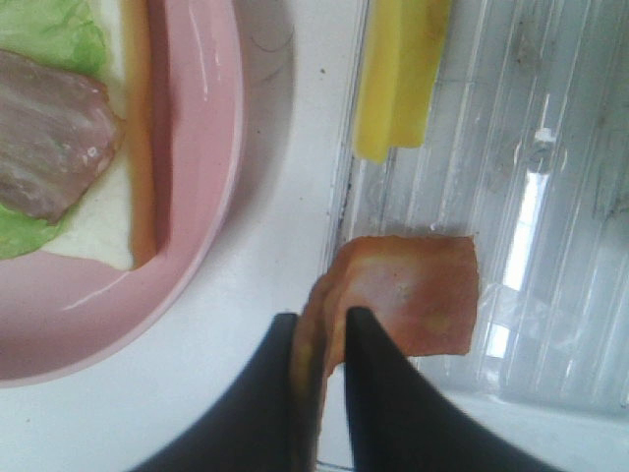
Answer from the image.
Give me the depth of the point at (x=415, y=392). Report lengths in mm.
The point at (x=415, y=392) sits about 81 millimetres away.
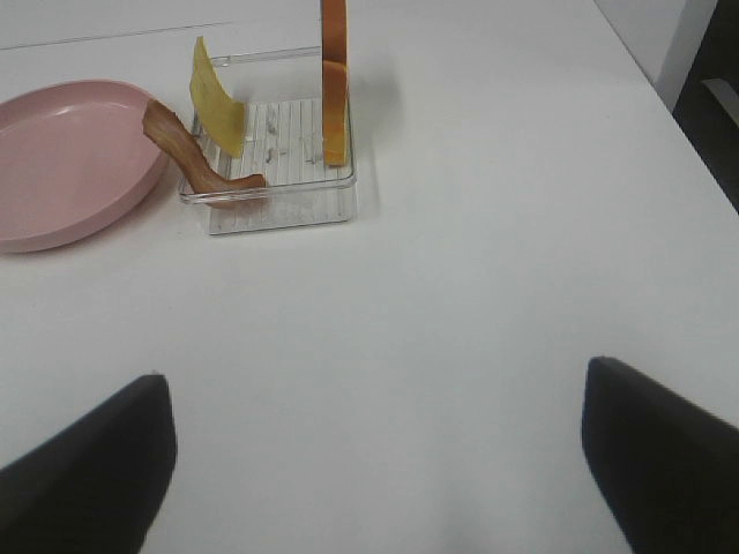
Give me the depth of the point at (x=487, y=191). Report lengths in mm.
The point at (x=487, y=191) sits about 473 millimetres away.
